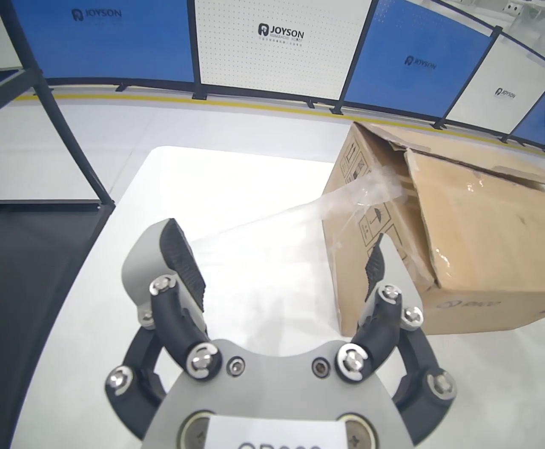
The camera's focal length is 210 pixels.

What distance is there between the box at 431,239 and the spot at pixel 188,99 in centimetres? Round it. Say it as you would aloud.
Two hundred thirty-eight centimetres.
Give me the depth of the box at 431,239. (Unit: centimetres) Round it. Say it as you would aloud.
Fourteen centimetres.
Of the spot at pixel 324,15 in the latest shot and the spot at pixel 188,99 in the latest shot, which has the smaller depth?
The spot at pixel 324,15 in the latest shot.
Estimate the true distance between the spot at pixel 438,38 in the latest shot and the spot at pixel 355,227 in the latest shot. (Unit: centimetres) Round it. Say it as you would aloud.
Two hundred seventy-six centimetres.
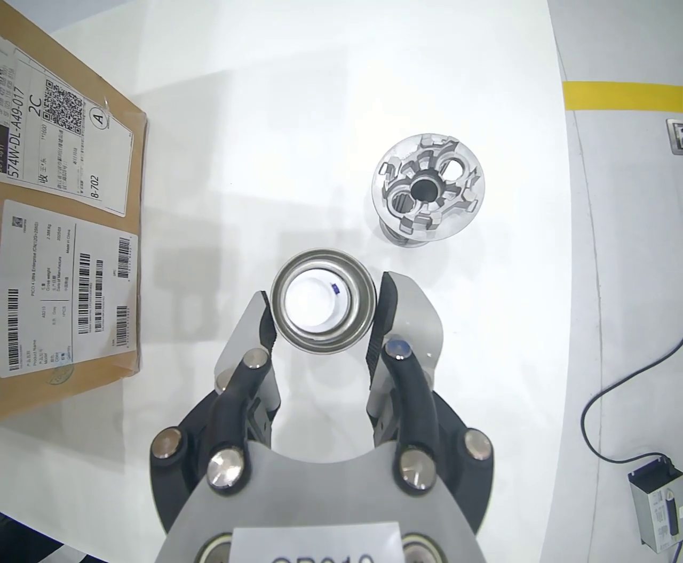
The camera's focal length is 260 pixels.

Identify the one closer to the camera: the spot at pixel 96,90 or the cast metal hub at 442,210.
The cast metal hub at 442,210.
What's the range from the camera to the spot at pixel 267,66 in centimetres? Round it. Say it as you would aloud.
Twenty-one centimetres.
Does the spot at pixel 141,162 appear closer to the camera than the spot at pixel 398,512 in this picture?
No.
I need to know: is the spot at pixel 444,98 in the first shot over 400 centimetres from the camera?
No.
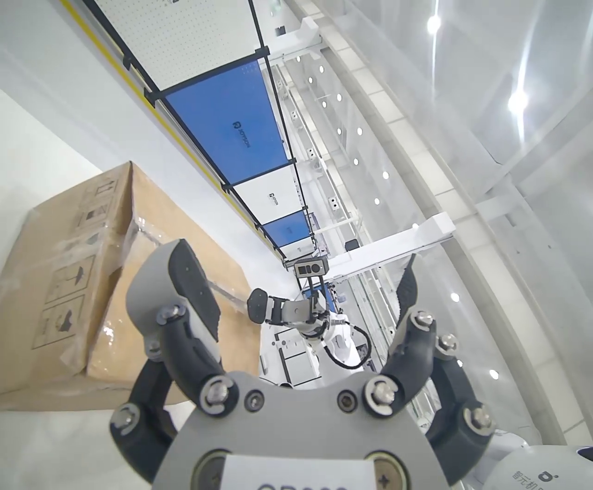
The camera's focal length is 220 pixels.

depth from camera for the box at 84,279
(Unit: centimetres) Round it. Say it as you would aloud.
Seventeen centimetres.
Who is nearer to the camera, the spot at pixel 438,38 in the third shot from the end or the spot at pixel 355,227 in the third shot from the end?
The spot at pixel 355,227 in the third shot from the end.
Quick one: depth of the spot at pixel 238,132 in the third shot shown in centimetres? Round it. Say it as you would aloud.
Two hundred fifty-three centimetres.
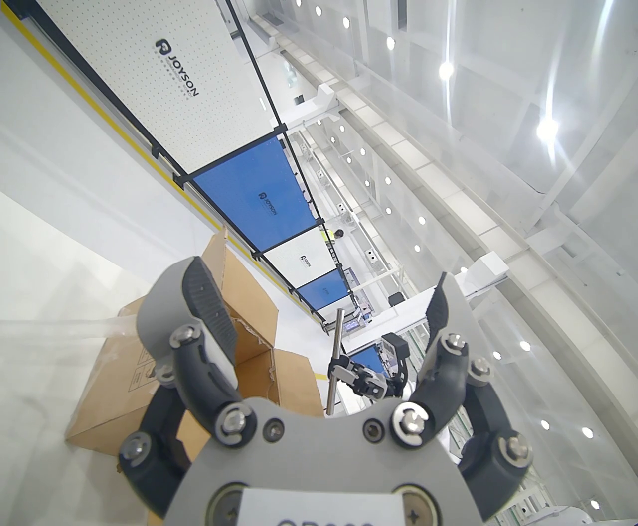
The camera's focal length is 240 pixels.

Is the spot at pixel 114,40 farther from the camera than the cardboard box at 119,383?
Yes.
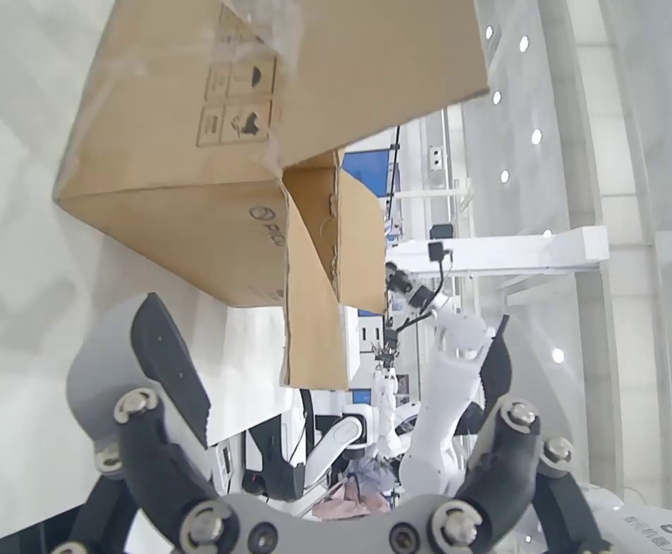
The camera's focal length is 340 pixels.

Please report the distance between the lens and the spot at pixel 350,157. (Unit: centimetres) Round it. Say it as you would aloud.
Four hundred forty-one centimetres.
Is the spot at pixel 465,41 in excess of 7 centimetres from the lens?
Yes.
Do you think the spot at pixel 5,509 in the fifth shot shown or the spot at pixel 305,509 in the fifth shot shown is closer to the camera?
The spot at pixel 5,509 in the fifth shot shown.
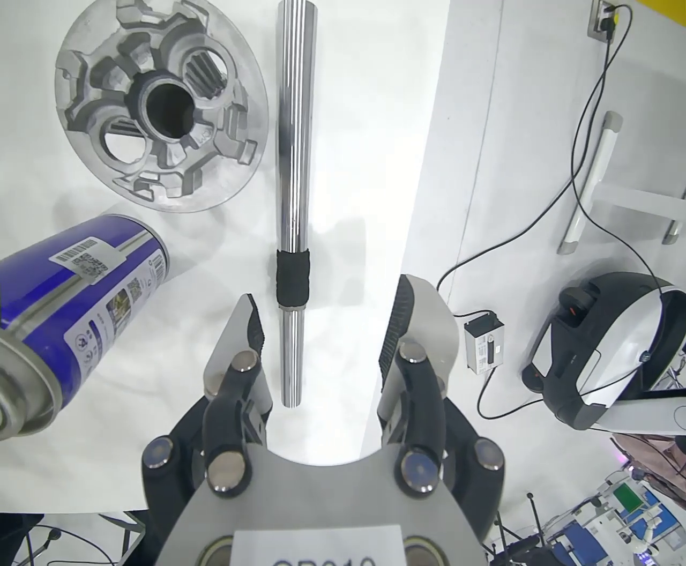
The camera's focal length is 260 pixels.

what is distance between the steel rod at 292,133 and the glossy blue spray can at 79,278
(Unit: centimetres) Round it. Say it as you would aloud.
Ten centimetres.
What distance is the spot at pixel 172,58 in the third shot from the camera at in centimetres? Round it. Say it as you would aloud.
One hundred seventy-one centimetres.
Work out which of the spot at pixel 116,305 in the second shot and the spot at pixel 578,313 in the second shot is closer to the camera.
The spot at pixel 116,305 in the second shot.
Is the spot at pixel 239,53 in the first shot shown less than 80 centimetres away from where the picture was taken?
No.
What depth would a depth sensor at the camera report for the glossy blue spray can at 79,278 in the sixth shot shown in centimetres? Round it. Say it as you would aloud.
Nine centimetres.
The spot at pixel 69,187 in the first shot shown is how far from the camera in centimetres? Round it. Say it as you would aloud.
One hundred five centimetres.
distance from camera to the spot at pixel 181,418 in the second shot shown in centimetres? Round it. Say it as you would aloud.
Twenty-one centimetres.
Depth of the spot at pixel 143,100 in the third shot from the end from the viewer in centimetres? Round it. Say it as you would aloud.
One hundred sixty-seven centimetres.
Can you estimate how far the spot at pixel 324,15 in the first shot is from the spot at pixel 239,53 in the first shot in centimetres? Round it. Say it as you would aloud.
Seventy-eight centimetres.
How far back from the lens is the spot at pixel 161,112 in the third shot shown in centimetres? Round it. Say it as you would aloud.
Two hundred four centimetres.
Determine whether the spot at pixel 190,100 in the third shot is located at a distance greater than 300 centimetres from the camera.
No.
